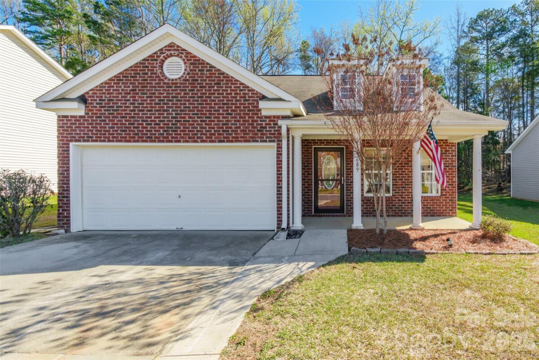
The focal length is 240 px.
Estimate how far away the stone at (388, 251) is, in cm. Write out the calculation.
Edge pixels: (380, 251), (396, 252)
Physical span: about 32.0 cm
Apparent span = sqrt((396 - 380)^2 + (252 - 251)^2) = 16 px
Distance from the camera = focal length * physical span / apparent span = 240 * 32.0 / 16 = 480.0 cm
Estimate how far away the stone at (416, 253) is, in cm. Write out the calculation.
Edge pixels: (408, 252), (425, 253)
Physical span: about 30.7 cm
Apparent span = sqrt((425 - 408)^2 + (253 - 252)^2) = 17 px
Distance from the camera = focal length * physical span / apparent span = 240 * 30.7 / 17 = 433.4 cm
